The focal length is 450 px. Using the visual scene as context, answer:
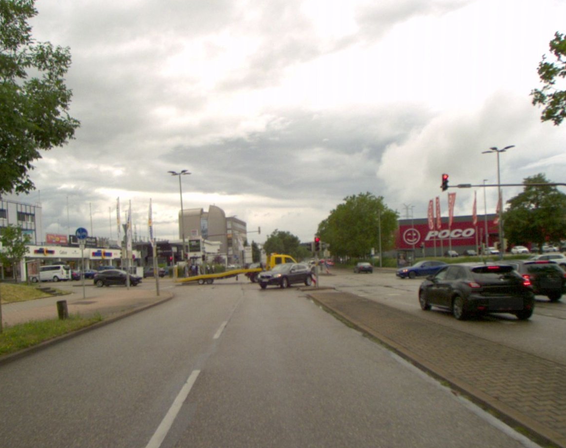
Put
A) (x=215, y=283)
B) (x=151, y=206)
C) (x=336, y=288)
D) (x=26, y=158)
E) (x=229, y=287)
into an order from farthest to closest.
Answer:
(x=151, y=206) → (x=215, y=283) → (x=229, y=287) → (x=336, y=288) → (x=26, y=158)

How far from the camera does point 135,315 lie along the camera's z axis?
14.5 metres

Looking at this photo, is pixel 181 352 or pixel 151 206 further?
pixel 151 206

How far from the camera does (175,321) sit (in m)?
13.0

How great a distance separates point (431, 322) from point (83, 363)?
28.7 ft

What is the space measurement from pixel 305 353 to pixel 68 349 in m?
4.94

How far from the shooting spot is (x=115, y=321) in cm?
1255

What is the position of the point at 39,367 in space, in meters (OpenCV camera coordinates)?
(-4.30, 2.49, 7.20)

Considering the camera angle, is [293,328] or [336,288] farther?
[336,288]

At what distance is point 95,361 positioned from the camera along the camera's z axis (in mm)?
7591

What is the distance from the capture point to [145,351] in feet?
27.8

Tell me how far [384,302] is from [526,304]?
7501 mm

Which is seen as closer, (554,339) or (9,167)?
(9,167)

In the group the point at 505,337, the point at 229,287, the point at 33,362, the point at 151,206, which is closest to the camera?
the point at 33,362

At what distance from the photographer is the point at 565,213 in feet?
152

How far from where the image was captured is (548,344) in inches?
351

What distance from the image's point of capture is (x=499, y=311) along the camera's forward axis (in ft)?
34.5

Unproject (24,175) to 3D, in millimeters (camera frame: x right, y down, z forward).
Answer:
(-5145, -961, 8463)

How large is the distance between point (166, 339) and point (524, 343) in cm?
750

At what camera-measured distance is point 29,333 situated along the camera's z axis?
891 cm

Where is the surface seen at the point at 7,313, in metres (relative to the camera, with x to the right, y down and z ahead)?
(-10.04, 3.22, 14.94)

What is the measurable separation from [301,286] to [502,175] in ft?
66.4

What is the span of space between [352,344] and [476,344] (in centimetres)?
223
